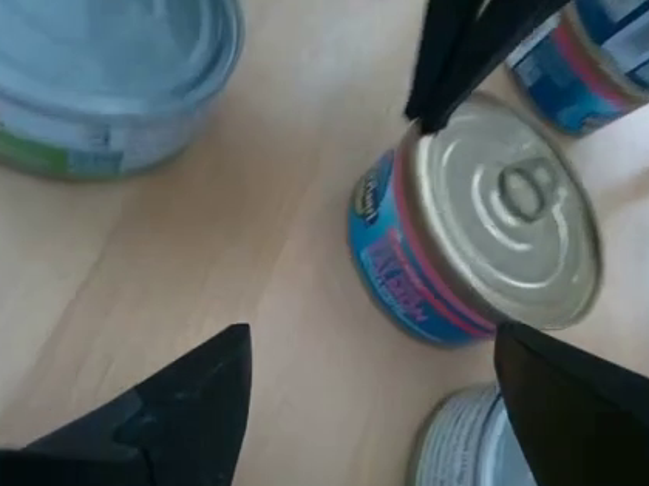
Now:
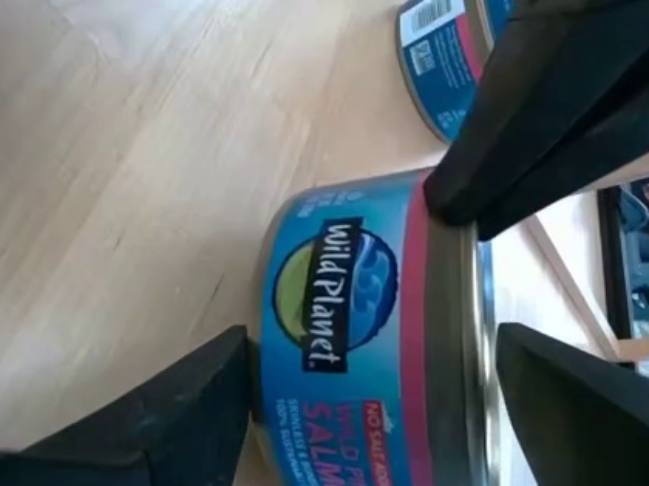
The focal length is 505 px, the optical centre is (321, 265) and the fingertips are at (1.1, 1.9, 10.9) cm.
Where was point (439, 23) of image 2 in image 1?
[537, 41]
